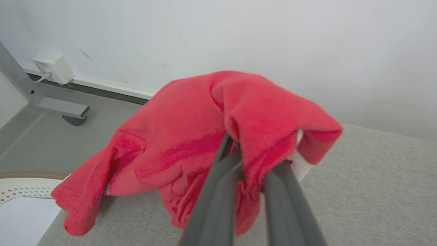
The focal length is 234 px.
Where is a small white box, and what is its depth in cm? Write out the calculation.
Position in the image: (53, 67)
Endpoints: (43, 51), (65, 83)
Span in the image = sqrt((65 - 43)^2 + (83 - 51)^2) = 39 px
Real span: about 11.9 cm
Distance from the camera = focal length * real span / span in the image = 234 * 11.9 / 39 = 71.4 cm
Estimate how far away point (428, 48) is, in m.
0.40
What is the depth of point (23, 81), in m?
0.70
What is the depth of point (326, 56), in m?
0.47
